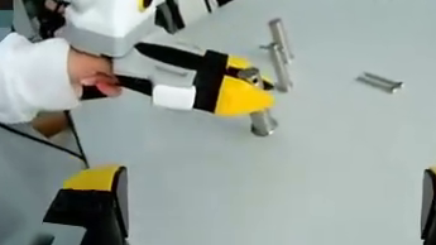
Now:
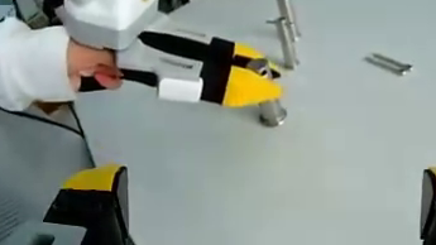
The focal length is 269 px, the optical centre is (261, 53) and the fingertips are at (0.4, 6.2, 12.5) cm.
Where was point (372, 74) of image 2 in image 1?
[364, 92]
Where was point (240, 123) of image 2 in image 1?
[234, 135]
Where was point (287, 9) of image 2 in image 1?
[279, 34]
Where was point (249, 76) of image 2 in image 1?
[241, 85]
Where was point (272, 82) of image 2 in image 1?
[263, 92]
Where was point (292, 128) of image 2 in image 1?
[286, 143]
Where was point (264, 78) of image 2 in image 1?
[255, 87]
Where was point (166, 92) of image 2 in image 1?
[160, 99]
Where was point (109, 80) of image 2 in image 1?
[108, 88]
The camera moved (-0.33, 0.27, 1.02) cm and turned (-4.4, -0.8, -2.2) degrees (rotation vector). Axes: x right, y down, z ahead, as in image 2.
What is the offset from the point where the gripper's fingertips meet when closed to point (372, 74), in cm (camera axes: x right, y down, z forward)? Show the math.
Match in image 1: (364, 92)
Lens distortion: small
With the camera's turn undone = (364, 92) rotated by (4.4, 0.8, 2.2) degrees = (366, 75)
Disparity in x = 366 - 372 = -6 px, too small to triangulate
Depth ~ 27.0 cm
Right of the camera ~ 11.9 cm
Down from the camera ~ 2.2 cm
From the fingertips = (right, down, depth) - fingertips = (11.9, 2.2, 27.0) - (0.4, 6.2, 12.5) = (11.5, -4.0, 14.5) cm
Is that point where the fingertips would close? no
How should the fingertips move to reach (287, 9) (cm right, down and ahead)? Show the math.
Match in image 1: (279, 34)
Lens distortion: small
With the camera's turn undone = (279, 34) rotated by (4.4, 0.8, 2.2) degrees = (284, 14)
Disparity in y = 14 - 9 = 5 px, too small to triangulate
Depth ~ 35.0 cm
Right of the camera = (x - centre x) * depth / focal length = (287 - 261) * 35.0 / 269 = 3.4 cm
Down from the camera = (y - centre y) * depth / focal length = (9 - 53) * 35.0 / 269 = -5.7 cm
From the fingertips = (right, down, depth) - fingertips = (3.4, -5.7, 35.0) - (0.4, 6.2, 12.5) = (3.0, -11.9, 22.5) cm
Is that point where the fingertips would close? no
